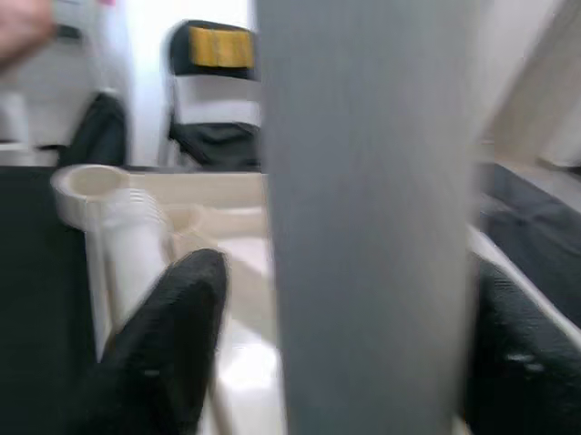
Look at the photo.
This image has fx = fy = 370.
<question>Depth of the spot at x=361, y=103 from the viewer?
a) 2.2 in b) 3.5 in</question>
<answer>a</answer>
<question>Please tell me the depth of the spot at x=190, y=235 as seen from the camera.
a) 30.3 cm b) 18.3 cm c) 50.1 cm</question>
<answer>a</answer>
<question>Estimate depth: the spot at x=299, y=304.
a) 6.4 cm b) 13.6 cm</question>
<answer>a</answer>
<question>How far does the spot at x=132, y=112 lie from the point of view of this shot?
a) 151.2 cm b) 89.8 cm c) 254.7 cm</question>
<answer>b</answer>
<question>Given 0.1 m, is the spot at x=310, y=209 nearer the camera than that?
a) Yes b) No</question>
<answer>a</answer>
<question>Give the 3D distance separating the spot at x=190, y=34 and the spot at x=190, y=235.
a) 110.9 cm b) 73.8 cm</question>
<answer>b</answer>
